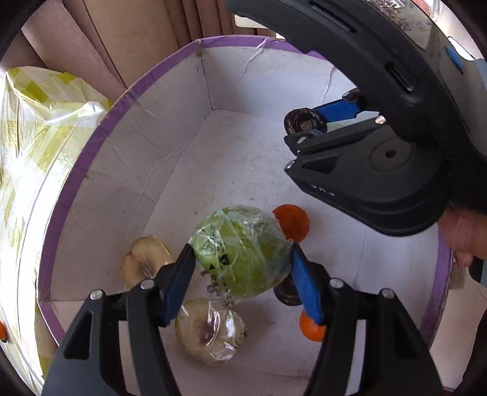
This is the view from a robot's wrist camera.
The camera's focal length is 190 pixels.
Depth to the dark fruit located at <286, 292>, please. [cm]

That's 13.6 cm.

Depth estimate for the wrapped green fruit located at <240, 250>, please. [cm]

Roughly 9.0 cm from the viewpoint.

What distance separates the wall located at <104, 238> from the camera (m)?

The depth is 0.136 m.

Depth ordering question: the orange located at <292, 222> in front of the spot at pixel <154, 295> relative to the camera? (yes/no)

no

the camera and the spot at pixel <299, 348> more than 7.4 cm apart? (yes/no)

yes

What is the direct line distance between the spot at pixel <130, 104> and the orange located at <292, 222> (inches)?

Best guess: 6.8 in.

